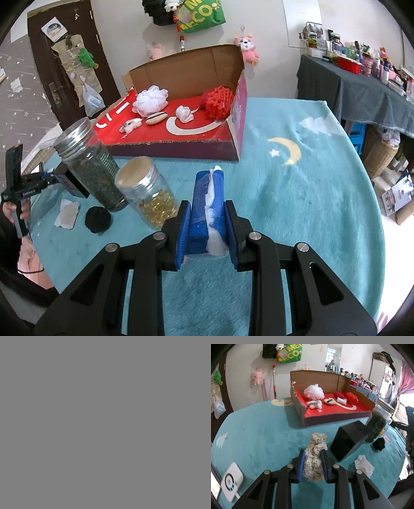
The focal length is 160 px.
Q1. Need depth of the blue sponge near (202, 204) from the camera. Reply in plain English.
A1. The depth of the blue sponge near (202, 204) is 11.4 centimeters.

Q2. Next, the distance between the blue sponge near (202, 204) and the black pom-pom near (98, 219). Reply in plain English.
A2. A string stretched from the blue sponge near (202, 204) to the black pom-pom near (98, 219) would measure 14.4 centimeters.

Q3. Of the two, the black pom-pom near (98, 219) and the spot at pixel (312, 167), which is closest to the camera? Reply in plain English.
A3. In the comparison between the black pom-pom near (98, 219) and the spot at pixel (312, 167), the closer to the camera is the black pom-pom near (98, 219).

Q4. Tell me the distance from the viewpoint to the spot at pixel (293, 175). Reply in plain English.
A4. In camera coordinates, the spot at pixel (293, 175) has a depth of 18.3 centimeters.

Q5. Estimate the distance between the camera and the spot at pixel (105, 95). Reply in plain English.
A5. Seen from the camera, the spot at pixel (105, 95) lies at a depth of 134.1 centimeters.

Q6. Is the spot at pixel (269, 185) out past 10 centimeters from the camera?
A6. Yes

Q7. How far away from the viewer does the spot at pixel (262, 248) sit? Reply in plain English.
A7. The z-distance from the camera to the spot at pixel (262, 248) is 6.6 centimeters.

Q8. Going by depth from the camera, is the spot at pixel (112, 283) the nearer one relative to the spot at pixel (124, 172)?
A8. Yes

